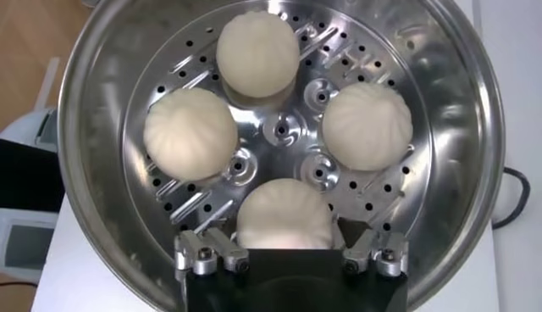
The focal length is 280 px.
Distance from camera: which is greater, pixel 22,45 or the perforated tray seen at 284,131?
Of the pair pixel 22,45 and the perforated tray seen at 284,131, the one farther out is pixel 22,45.
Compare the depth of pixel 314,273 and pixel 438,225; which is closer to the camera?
Depth-wise, of pixel 314,273 and pixel 438,225, the nearer is pixel 314,273.
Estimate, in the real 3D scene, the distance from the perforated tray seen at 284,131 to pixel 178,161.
Going straight from the perforated tray seen at 284,131 to pixel 178,161 covers 9.7 centimeters.
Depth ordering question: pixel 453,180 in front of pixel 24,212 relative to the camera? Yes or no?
Yes.
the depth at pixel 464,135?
Looking through the camera, pixel 464,135 is about 20.2 centimeters away.
